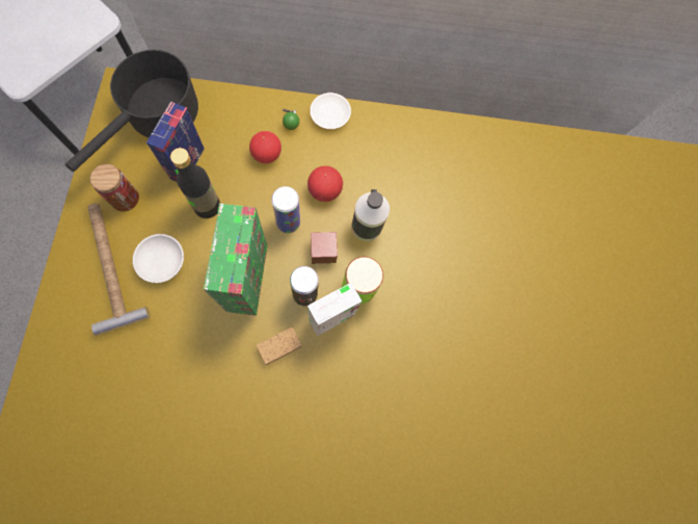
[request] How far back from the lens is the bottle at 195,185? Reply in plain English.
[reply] About 89.7 centimetres from the camera.
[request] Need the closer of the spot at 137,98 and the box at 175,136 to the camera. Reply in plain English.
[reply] Should be the box at 175,136.
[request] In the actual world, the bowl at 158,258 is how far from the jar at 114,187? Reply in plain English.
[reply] Around 16.9 centimetres, point to point.
